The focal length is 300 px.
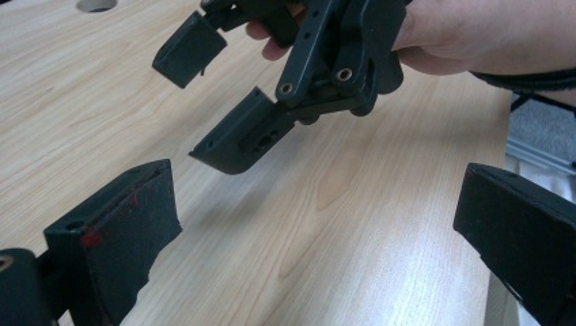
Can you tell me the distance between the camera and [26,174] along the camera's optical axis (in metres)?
0.227

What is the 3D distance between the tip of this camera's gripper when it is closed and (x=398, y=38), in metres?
0.088

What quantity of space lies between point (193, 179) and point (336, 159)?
0.396 feet

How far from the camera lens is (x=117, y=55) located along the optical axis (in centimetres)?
32.5

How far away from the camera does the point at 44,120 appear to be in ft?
0.857

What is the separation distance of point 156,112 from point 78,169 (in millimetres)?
81

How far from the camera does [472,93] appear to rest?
13.08 inches

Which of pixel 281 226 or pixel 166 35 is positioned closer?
pixel 281 226

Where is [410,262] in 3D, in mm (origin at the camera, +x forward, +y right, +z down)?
(208, 87, 70)

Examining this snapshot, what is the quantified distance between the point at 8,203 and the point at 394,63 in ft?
0.926

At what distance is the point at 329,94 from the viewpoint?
0.110m

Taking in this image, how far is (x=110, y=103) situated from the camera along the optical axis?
10.98 inches

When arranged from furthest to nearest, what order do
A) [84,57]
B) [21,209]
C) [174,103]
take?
1. [84,57]
2. [174,103]
3. [21,209]

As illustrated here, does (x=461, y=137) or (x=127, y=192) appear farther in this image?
(x=461, y=137)

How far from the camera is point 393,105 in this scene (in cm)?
30.8

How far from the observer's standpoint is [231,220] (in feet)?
0.709

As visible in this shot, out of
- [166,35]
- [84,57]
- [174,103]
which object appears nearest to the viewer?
[174,103]

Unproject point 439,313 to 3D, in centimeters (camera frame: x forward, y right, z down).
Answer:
(18.9, 9.8, 9.7)

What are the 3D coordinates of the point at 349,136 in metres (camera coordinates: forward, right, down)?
(0.276, 0.058, -0.025)

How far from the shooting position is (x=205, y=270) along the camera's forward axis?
193mm

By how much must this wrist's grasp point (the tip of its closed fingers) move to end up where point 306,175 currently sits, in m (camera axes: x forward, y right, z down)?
(0.132, 0.006, 0.003)

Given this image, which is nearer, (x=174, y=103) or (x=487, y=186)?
(x=487, y=186)

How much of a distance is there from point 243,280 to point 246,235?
0.031m

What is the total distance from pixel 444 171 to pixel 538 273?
0.692 feet

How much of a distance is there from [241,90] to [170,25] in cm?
15.6

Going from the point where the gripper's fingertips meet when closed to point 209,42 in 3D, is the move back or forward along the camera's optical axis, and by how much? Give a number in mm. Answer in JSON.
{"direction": "forward", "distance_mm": 57}

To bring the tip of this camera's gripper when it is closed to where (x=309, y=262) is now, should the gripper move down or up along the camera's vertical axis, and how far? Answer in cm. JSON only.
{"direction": "down", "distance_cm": 6.1}
